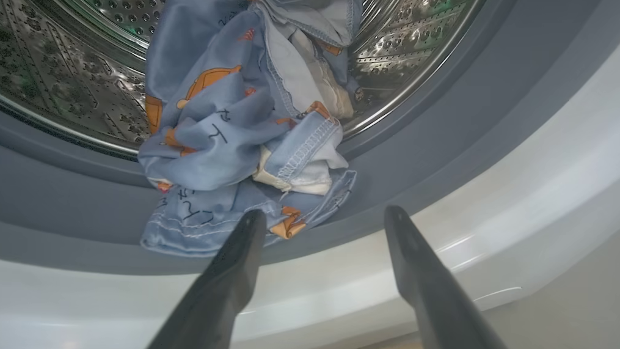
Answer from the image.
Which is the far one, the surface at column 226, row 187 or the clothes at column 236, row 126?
the surface at column 226, row 187

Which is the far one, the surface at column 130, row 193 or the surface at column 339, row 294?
the surface at column 339, row 294

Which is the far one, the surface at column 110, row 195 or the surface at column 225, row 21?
the surface at column 225, row 21

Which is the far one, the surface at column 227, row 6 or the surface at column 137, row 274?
the surface at column 227, row 6

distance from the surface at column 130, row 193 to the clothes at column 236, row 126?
82 millimeters

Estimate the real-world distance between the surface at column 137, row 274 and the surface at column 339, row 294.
140 millimeters

